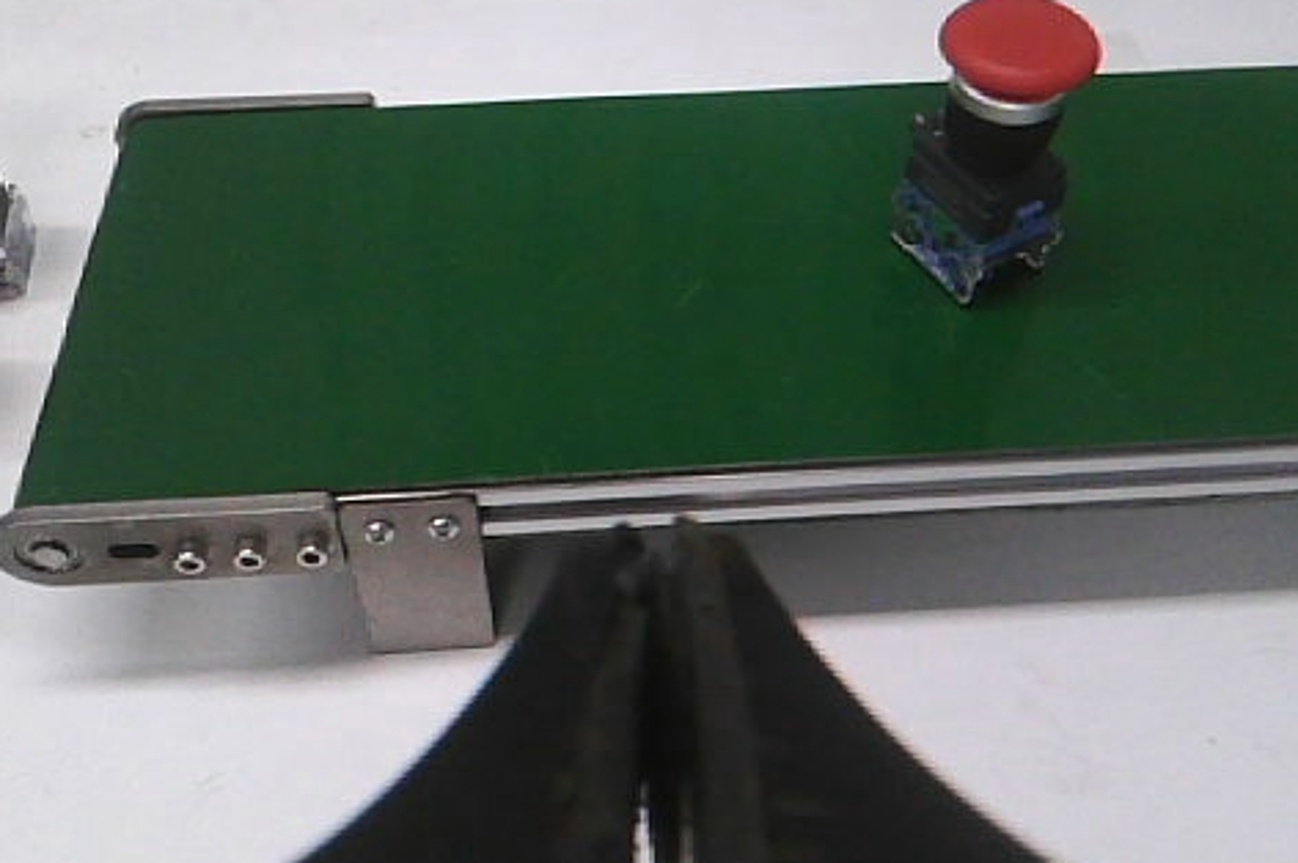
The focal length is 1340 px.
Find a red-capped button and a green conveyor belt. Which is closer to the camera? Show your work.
Red-capped button: pixel (1024, 48), depth ≈ 32.3 cm
Green conveyor belt: pixel (518, 292), depth ≈ 36.9 cm
Depths: 32.3 < 36.9
Closer: red-capped button
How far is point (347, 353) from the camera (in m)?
0.353
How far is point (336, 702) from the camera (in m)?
0.361
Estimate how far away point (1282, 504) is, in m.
0.408
